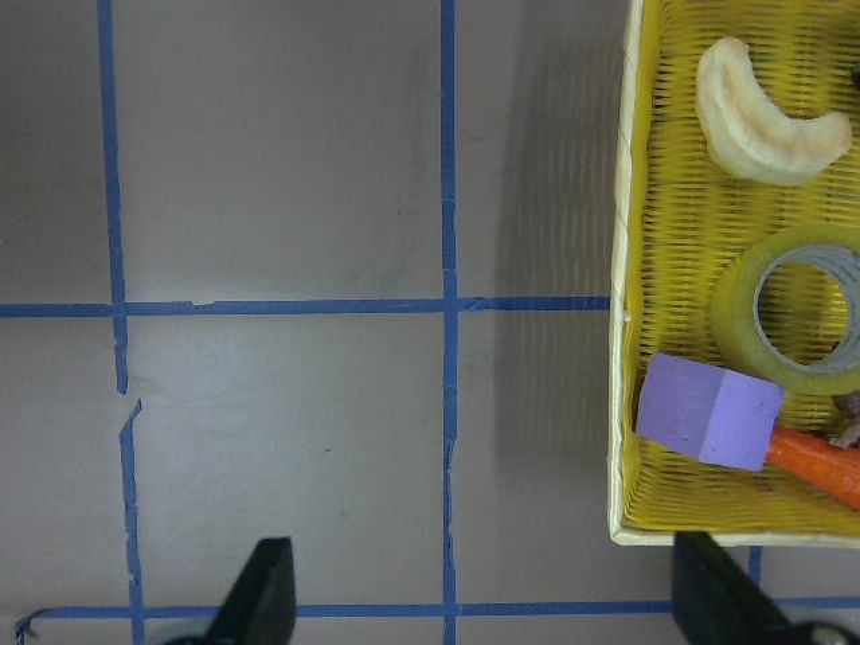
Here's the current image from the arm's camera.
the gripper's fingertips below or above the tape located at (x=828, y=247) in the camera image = below
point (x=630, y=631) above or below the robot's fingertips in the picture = below
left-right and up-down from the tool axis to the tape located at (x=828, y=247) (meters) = 0.240 to the right, 0.082 up
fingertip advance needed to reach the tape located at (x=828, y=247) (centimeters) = 25.2
